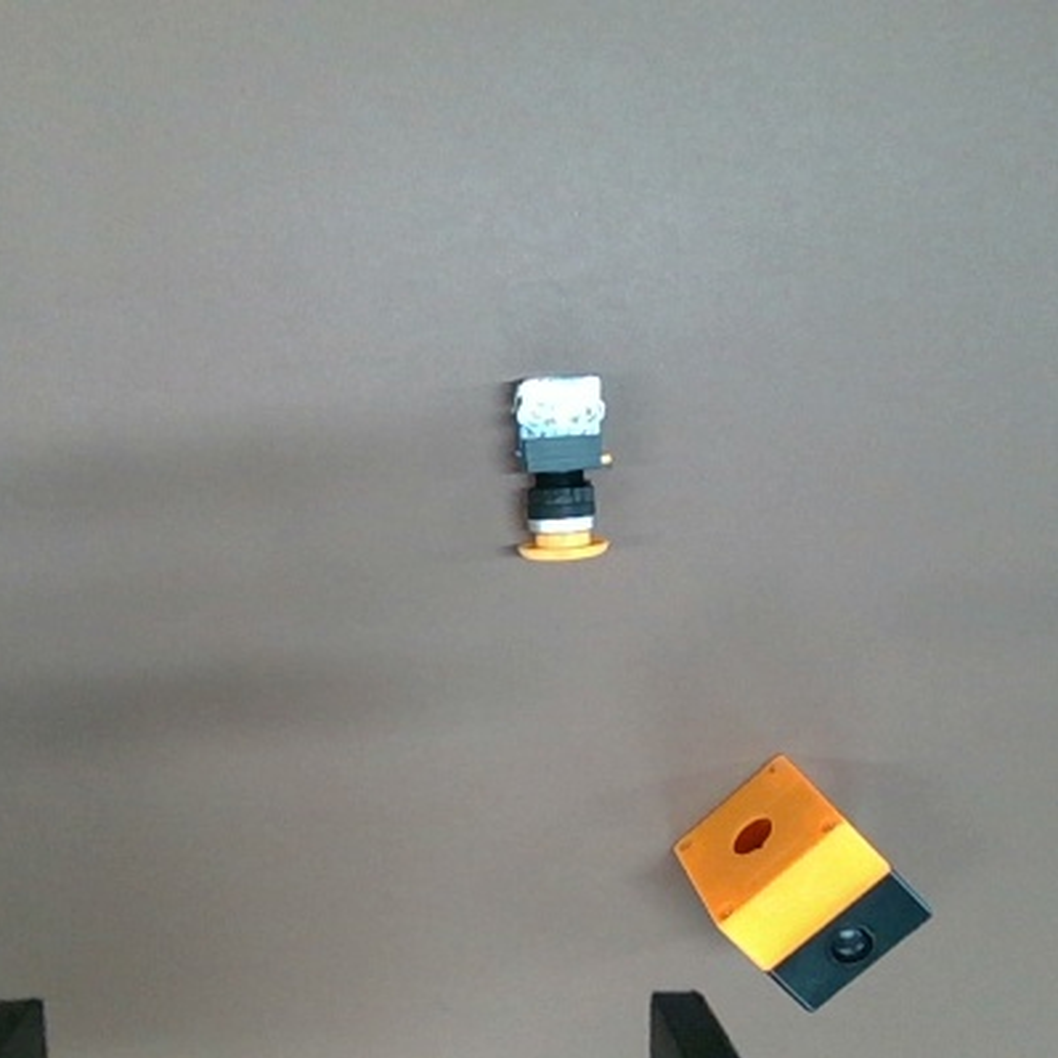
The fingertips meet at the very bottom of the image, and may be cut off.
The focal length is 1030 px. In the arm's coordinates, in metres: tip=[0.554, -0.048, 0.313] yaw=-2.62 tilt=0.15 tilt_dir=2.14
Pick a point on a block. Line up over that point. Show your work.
Block: at (791, 881)
Spot straight below the gripper: (381, 589)
Error right in the image ≈ 0.172 m
Error up in the image ≈ -0.113 m
Image right, in the arm's axes = (cos(yaw), sin(yaw)) = (cos(-2.62), sin(-2.62)) = (-0.867, -0.498)
Image up, in the arm's axes = (-sin(yaw), cos(yaw)) = (0.498, -0.867)
Move = error right * image right + error up * image up = 0.172 * (-0.867, -0.498) + (-0.113) * (0.498, -0.867) = (-0.205, 0.012) m
Goal = tip + move = (0.554, -0.048) + (-0.205, 0.012) = (0.349, -0.036) m
Length of the move = sqrt((-0.205)^2 + 0.012^2) = 0.205 m
Lined up already (within 0.02 m)? 0.205 >= 0.02, so no
